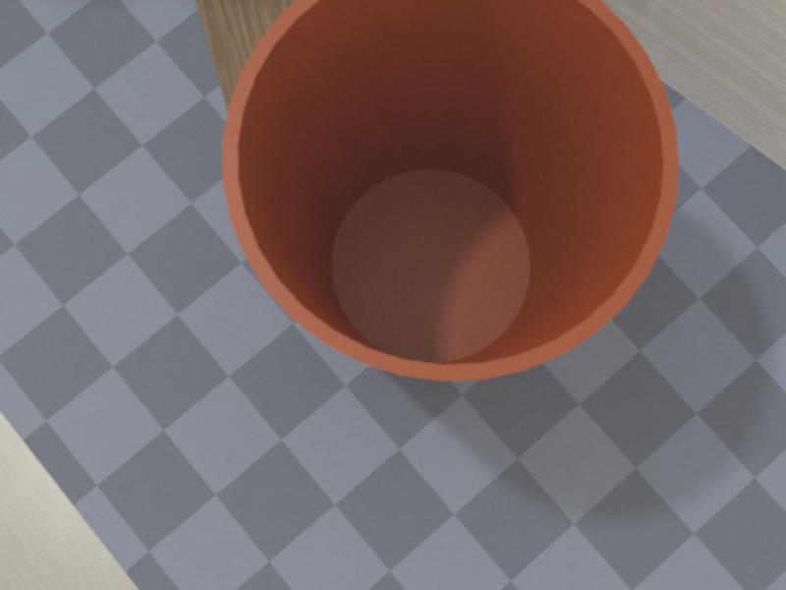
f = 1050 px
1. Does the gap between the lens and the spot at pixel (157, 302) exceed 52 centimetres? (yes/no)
no
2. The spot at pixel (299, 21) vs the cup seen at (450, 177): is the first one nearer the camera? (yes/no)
yes
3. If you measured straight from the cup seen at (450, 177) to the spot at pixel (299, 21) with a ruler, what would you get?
Roughly 9.8 centimetres in a straight line.
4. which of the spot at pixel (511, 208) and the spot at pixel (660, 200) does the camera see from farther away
The spot at pixel (511, 208) is further.
